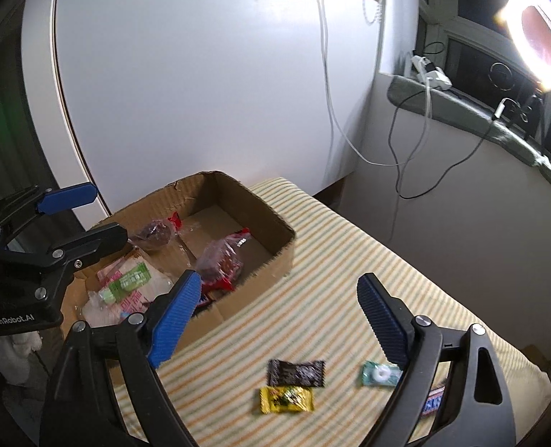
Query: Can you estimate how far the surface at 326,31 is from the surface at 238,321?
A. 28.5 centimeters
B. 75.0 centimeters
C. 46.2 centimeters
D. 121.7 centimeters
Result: C
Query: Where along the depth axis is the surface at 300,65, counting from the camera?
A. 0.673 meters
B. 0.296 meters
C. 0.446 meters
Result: B
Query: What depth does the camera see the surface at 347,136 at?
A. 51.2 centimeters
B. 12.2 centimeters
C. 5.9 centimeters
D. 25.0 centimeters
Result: A
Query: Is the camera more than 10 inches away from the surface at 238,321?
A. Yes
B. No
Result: B
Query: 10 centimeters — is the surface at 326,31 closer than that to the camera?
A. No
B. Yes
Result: A
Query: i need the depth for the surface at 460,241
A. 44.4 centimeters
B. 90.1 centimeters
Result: A
